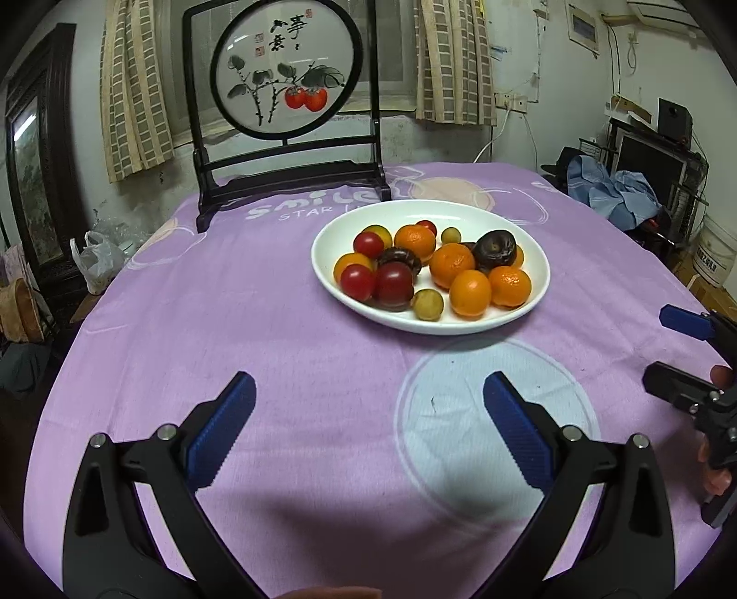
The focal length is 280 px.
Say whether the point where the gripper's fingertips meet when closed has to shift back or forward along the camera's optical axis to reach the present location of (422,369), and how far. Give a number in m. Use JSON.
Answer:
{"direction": "forward", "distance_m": 0.072}

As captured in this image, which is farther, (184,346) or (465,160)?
(465,160)

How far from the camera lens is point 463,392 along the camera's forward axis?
0.18 meters

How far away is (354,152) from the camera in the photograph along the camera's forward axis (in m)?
1.04

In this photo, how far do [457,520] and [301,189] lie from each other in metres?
0.56

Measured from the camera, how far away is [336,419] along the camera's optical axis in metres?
0.17

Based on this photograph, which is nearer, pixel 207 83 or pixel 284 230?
pixel 284 230

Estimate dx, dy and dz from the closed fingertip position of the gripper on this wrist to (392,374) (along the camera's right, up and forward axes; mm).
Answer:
(18, -25, 71)

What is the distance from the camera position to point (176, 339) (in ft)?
0.73

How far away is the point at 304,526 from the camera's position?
115 millimetres

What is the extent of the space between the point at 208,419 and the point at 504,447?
16.8 centimetres

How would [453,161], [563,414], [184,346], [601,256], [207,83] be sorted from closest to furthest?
[563,414] < [184,346] < [601,256] < [207,83] < [453,161]

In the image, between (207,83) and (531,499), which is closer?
(531,499)

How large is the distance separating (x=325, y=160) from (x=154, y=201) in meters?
0.79

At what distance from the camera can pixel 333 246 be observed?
31.2cm

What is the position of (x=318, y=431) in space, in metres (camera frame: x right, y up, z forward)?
(-0.032, -0.090, 0.166)

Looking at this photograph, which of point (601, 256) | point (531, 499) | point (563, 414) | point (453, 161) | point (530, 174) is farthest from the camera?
point (453, 161)

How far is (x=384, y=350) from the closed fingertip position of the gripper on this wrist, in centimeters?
8.9

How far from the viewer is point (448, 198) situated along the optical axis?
1.512ft

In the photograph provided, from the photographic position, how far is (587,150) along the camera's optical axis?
0.99 meters

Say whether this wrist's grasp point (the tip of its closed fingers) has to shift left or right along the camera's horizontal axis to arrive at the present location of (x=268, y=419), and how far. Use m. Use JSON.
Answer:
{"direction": "left", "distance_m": 0.068}

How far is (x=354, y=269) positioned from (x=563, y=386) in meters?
0.19

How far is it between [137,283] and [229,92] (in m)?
0.38

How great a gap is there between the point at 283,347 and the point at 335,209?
26.5cm

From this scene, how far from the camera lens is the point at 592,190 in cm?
80.7

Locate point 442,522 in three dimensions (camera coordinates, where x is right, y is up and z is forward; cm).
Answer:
(4.1, -12.7, 11.4)

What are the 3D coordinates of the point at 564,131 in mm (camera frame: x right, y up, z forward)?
(1006, 828, 1016)
